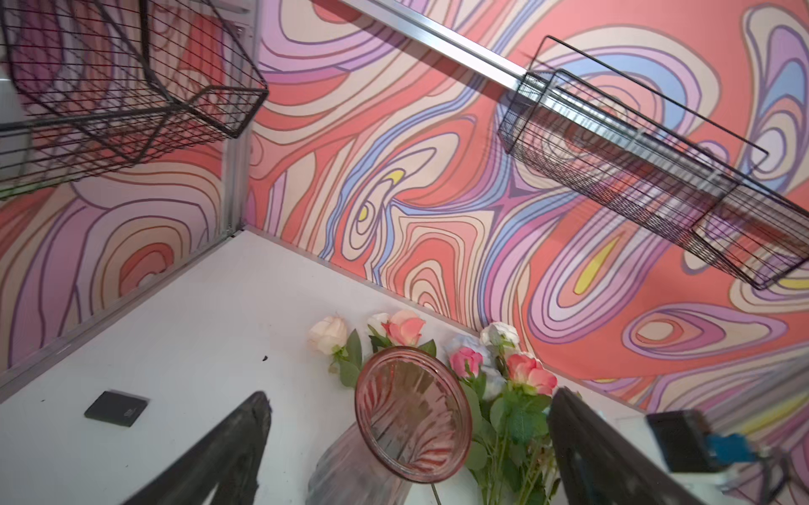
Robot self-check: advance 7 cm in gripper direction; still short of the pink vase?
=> yep
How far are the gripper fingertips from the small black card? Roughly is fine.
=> around 41 cm
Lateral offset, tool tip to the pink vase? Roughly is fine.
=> left by 1 cm
